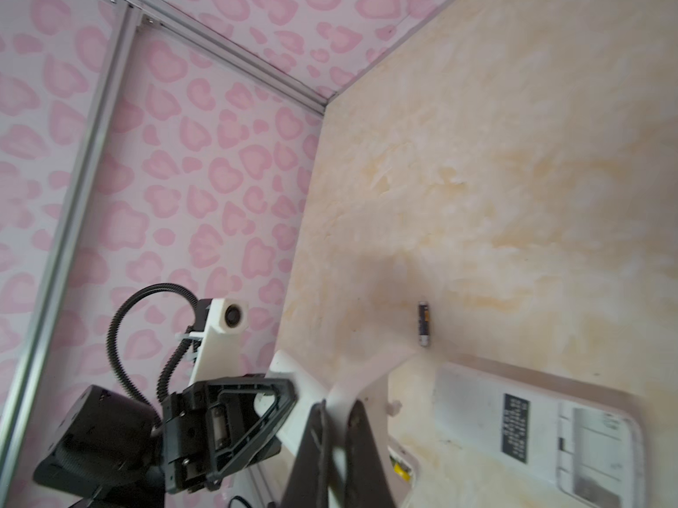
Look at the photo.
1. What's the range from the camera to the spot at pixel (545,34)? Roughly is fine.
27 cm.
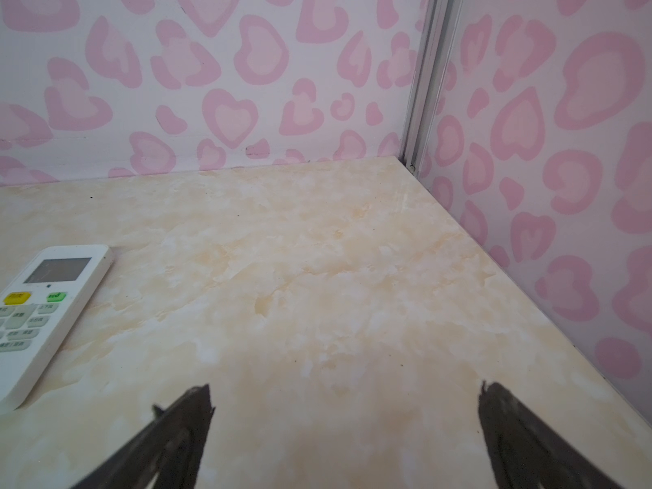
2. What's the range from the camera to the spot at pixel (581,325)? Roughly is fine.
26 cm.
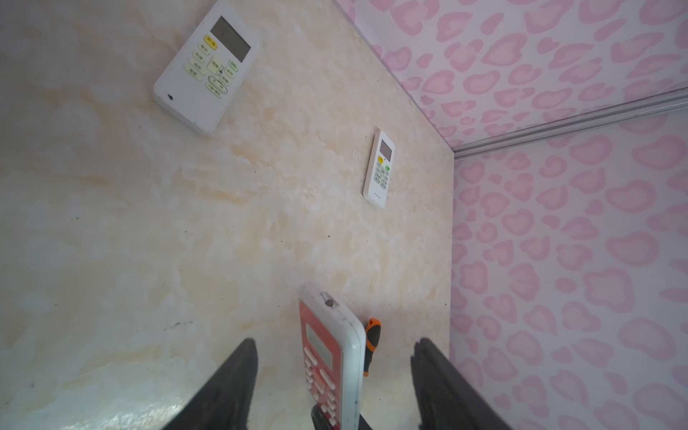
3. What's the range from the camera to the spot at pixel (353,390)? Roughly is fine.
14 cm.
